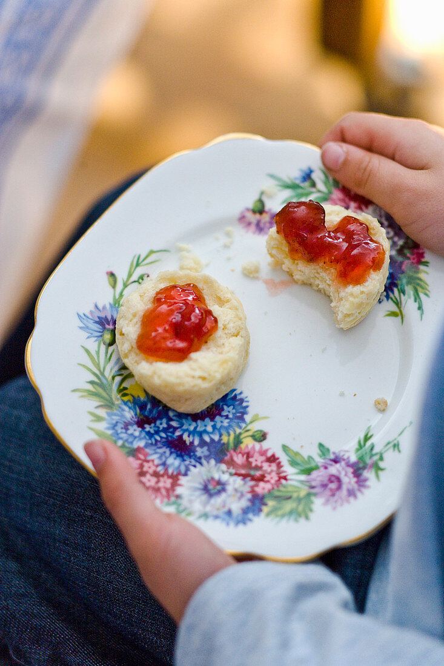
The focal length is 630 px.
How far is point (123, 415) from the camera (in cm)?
23.5
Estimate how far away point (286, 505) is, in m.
0.223
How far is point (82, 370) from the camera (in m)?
0.237
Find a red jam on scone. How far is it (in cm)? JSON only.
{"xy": [329, 243], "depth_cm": 24.4}
